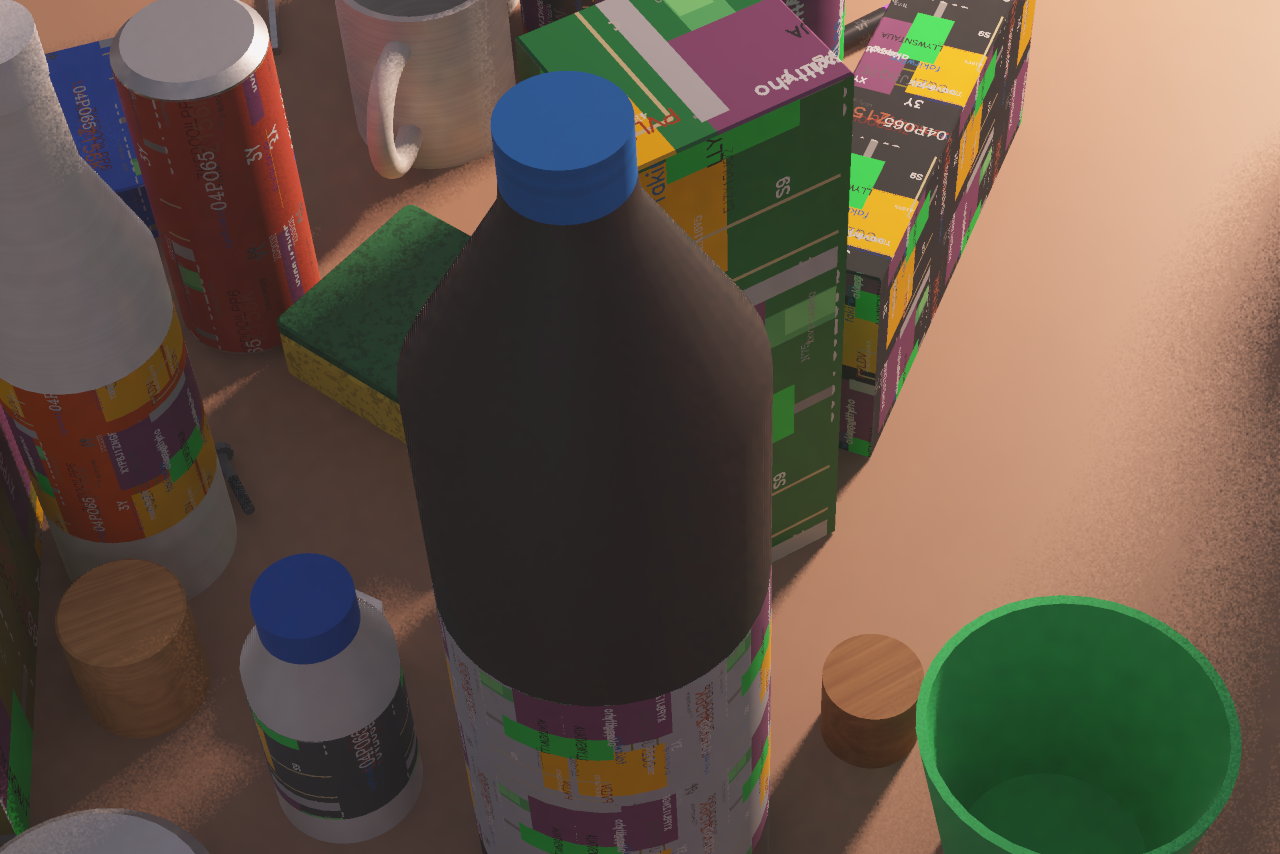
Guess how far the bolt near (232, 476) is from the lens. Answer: Depth: 81.7 cm.
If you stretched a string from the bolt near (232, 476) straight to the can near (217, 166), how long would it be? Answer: Looks like 11.0 cm.
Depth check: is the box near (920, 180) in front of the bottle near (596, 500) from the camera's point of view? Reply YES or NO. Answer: NO
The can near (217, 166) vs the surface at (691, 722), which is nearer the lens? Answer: the surface at (691, 722)
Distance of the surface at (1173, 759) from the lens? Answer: 69.2 cm or so.
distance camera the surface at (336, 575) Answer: The surface at (336, 575) sits about 67.0 cm away.
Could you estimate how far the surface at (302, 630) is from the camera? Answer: About 65.8 cm from the camera.
